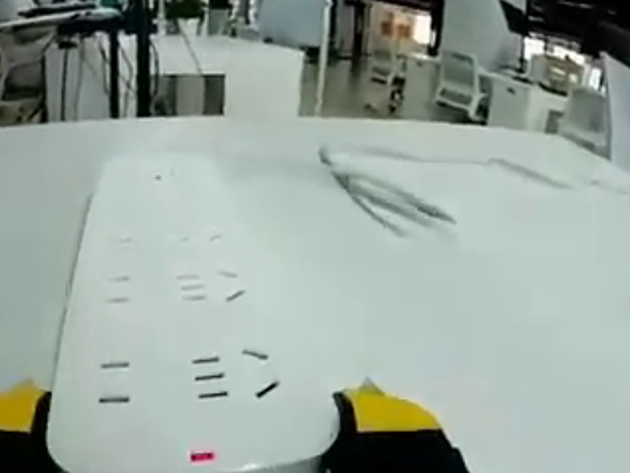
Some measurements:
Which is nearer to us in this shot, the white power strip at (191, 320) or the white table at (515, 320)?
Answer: the white power strip
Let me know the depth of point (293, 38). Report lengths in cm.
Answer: 238.6 cm
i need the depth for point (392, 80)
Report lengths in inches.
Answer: 175.8 in
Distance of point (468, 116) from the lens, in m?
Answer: 3.560 m
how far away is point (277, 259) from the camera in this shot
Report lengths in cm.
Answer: 23.4 cm
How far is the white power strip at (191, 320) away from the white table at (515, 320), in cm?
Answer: 18.4 cm
